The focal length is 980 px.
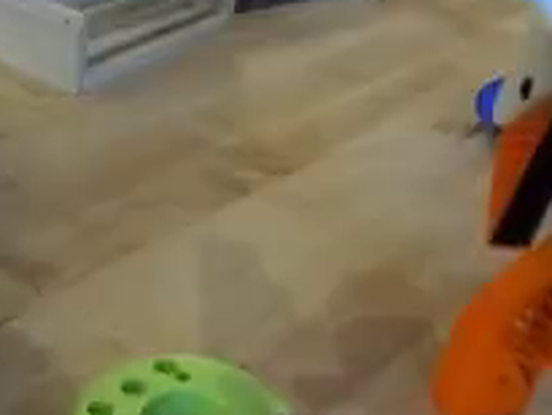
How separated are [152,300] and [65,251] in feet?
0.18

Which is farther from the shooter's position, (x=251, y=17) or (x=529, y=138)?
(x=251, y=17)

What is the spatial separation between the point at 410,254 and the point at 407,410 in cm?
12.8

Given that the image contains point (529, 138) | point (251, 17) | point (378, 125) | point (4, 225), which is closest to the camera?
point (529, 138)

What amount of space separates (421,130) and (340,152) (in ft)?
0.24

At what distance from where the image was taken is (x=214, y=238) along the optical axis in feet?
1.71

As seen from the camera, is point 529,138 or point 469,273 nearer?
point 529,138

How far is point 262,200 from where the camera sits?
0.56 metres

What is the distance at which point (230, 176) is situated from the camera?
57.9cm

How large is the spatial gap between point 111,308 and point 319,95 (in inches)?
11.36

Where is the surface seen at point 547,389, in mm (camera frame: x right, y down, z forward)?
(126, 85, 462)

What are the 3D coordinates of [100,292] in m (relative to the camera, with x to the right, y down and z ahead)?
(-0.084, 0.041, 0.464)

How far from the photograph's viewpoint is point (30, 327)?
0.43 metres

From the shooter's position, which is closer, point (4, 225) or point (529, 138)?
point (529, 138)

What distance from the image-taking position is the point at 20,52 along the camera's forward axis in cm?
64.6

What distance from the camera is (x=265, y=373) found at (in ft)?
1.43

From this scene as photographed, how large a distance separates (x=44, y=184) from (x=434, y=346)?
0.748 feet

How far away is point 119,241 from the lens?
50.5 cm

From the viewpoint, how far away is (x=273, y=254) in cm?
51.8

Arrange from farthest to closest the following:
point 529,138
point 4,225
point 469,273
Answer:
1. point 469,273
2. point 4,225
3. point 529,138

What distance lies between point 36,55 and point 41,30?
0.72 inches

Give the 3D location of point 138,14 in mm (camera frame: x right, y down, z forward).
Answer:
(-94, -130, 680)

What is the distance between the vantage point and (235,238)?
524mm
